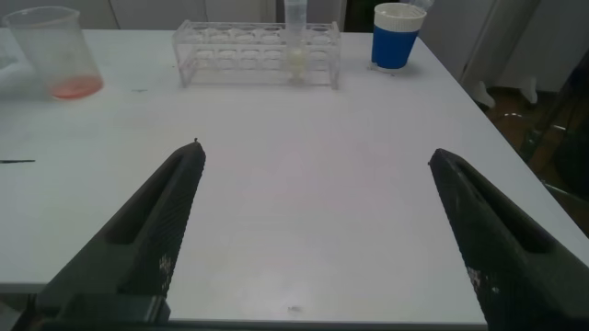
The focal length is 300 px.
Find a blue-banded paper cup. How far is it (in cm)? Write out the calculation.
Position in the image: (399, 17)
Edge pixels: (374, 36), (415, 39)
Apparent size = √((415 − 374)² + (39 − 36)²) = 41 px
Actual size ≈ 6.2 cm
Distance from the camera = focal length × actual size / apparent size = 300 × 6.2 / 41 = 45.4 cm
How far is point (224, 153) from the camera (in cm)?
34.1
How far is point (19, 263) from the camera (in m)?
0.24
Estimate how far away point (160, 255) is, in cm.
7.9
